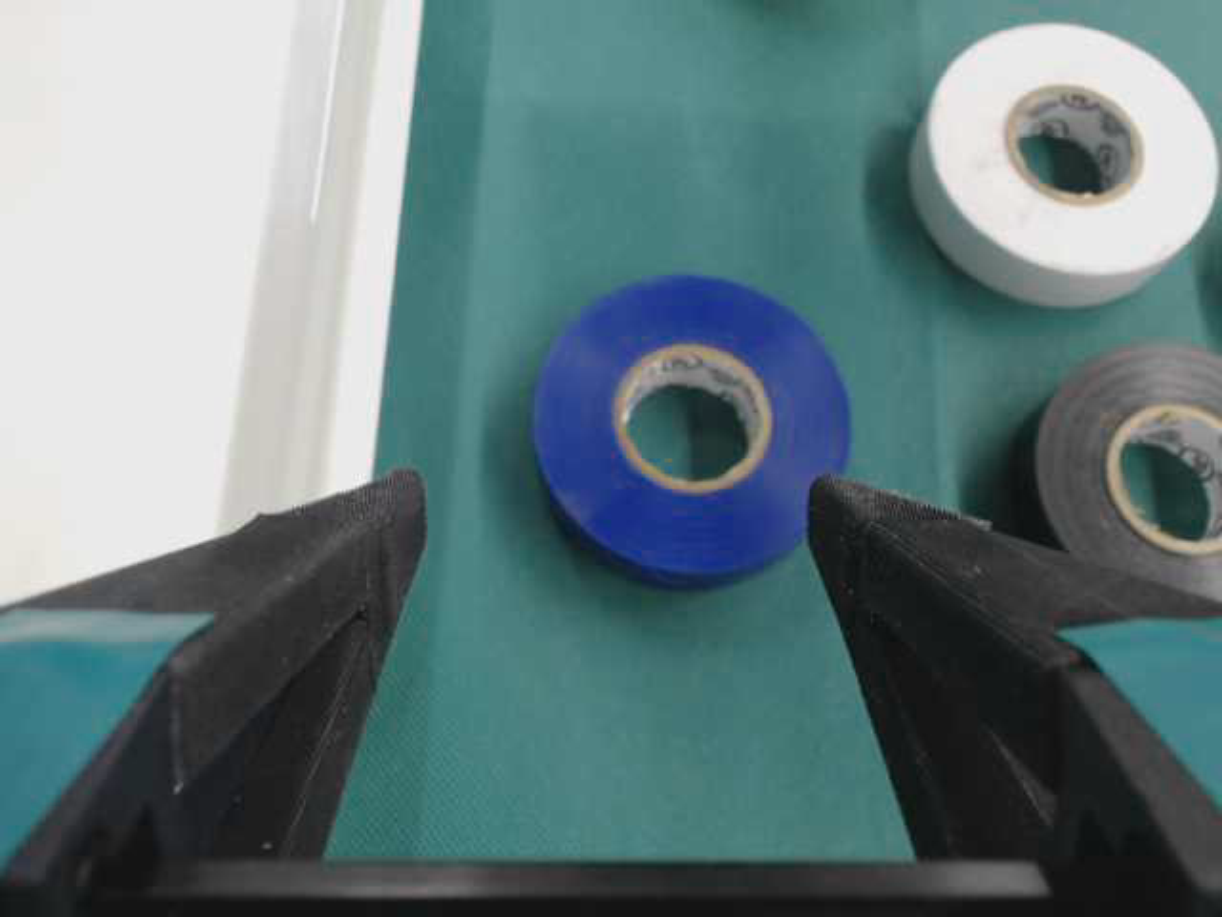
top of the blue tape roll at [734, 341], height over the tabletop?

0.7 inches

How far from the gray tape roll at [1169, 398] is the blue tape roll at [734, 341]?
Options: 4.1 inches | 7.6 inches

4.1 inches

